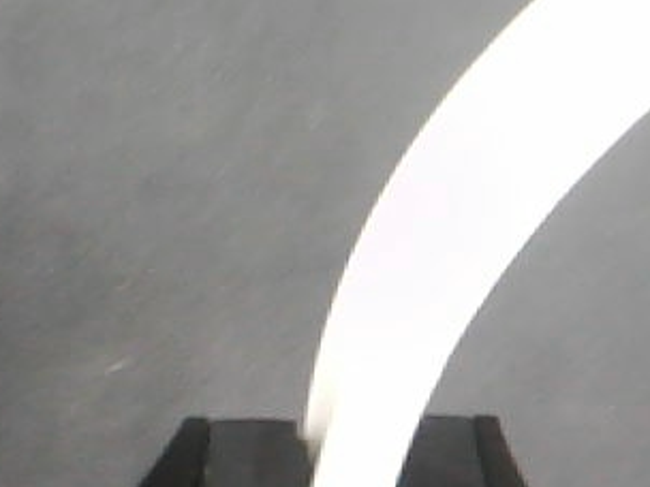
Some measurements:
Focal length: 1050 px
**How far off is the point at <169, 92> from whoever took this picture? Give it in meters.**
0.411 meters

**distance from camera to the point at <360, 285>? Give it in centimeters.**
9.8 centimeters

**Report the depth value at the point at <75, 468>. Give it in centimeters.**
34.5 centimeters

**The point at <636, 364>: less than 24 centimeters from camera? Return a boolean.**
false

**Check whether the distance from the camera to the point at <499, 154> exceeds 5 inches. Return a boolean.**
false

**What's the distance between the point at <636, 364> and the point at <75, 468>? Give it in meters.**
0.202 meters

